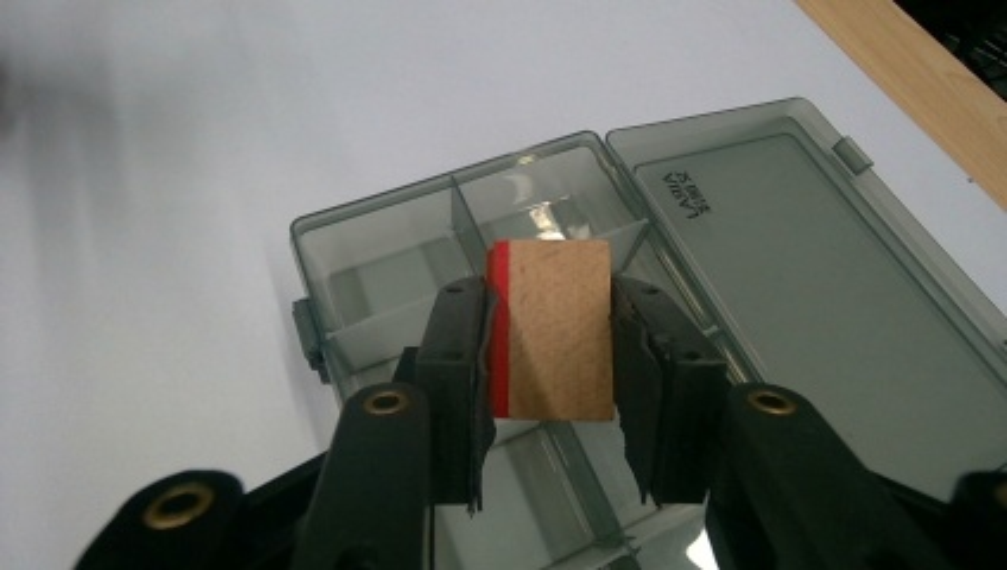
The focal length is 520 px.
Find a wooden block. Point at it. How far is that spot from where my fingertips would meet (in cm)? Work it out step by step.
Where the fingertips would meet: at (543, 324), depth ≈ 11.2 cm
Wooden block: at (549, 276), depth ≈ 8.7 cm
Ahead = object depth - fingertip depth = 8.7 - 11.2 = -2.5 cm
Right of the fingertips ≈ -0.1 cm
Down from the fingertips ≈ -1.0 cm
Distance = √(ahead² + right² + down²) = √((-2.5)² + (-0.1)² + (-1.0)²) = 2.7 cm
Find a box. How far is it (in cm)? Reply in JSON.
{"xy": [739, 205], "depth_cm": 23.8}
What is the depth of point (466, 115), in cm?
27.1
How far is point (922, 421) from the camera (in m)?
0.204
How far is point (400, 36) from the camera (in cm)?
29.4
